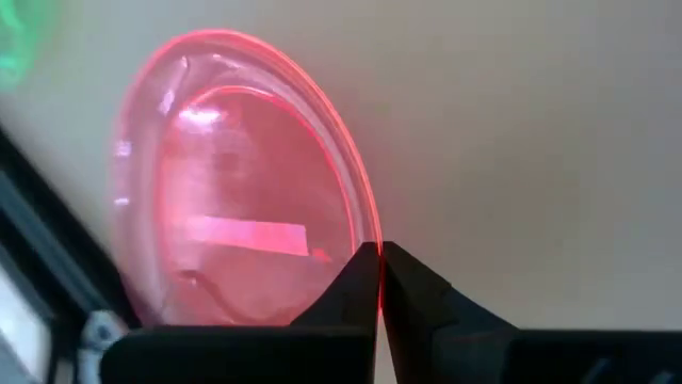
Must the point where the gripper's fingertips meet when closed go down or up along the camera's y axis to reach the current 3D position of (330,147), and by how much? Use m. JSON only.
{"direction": "up", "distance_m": 0.038}

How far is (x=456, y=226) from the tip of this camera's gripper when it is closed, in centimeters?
3.6

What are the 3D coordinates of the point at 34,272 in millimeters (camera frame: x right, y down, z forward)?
(-179, 45, 197)

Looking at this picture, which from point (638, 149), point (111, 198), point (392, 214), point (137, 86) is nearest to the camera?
point (638, 149)

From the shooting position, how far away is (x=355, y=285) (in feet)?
0.242

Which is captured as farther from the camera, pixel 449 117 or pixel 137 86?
pixel 137 86

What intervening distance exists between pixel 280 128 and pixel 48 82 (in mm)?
164

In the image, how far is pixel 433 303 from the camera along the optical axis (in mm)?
66

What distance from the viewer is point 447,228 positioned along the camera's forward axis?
0.127 meters

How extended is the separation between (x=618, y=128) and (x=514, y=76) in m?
0.034

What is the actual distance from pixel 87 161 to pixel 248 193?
0.396ft

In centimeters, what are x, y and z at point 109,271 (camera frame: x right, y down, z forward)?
(-13.7, 4.4, 19.9)

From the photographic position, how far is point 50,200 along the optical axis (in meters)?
0.212

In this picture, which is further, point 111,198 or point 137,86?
point 111,198

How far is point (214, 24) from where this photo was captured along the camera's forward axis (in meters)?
0.150

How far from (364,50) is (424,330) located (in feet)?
0.332

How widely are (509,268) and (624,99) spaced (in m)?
0.063

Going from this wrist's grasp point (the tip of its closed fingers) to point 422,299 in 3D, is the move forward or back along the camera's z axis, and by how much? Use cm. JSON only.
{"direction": "back", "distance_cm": 4.1}

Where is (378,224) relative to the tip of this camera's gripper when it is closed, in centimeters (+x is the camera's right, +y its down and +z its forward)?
(0.4, -0.8, 2.8)

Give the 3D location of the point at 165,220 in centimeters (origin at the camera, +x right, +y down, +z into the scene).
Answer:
(-9.3, 1.3, 17.9)

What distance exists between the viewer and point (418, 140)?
12.6 cm

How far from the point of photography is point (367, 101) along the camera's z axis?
0.130m

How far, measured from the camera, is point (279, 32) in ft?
0.454

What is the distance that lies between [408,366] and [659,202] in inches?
3.61

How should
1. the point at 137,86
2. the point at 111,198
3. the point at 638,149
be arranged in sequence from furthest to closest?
the point at 111,198 > the point at 137,86 > the point at 638,149

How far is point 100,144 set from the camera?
193 millimetres
